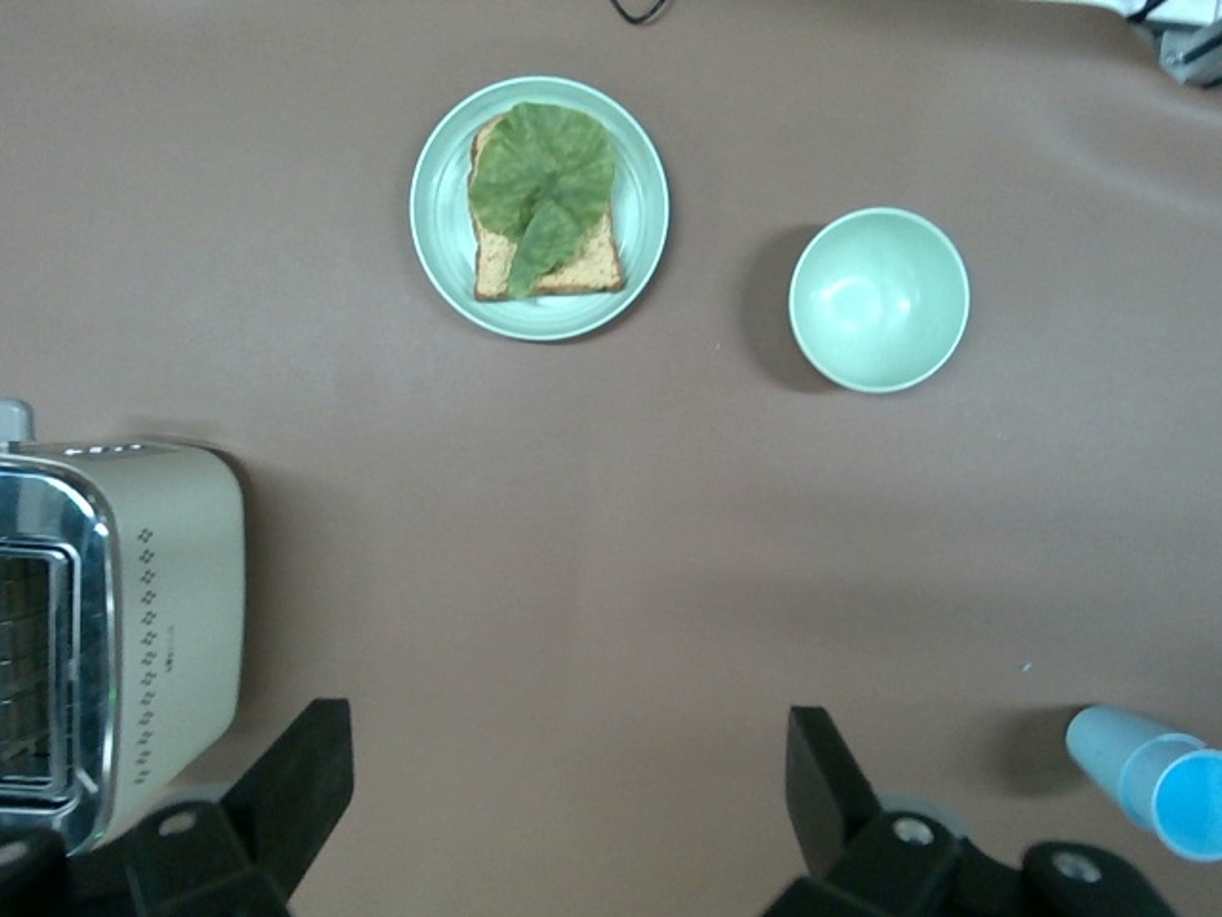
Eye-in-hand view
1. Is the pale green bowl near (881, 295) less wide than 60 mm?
No.
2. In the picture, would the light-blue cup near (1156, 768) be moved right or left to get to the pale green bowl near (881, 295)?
left
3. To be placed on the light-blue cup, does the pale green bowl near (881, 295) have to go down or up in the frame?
down
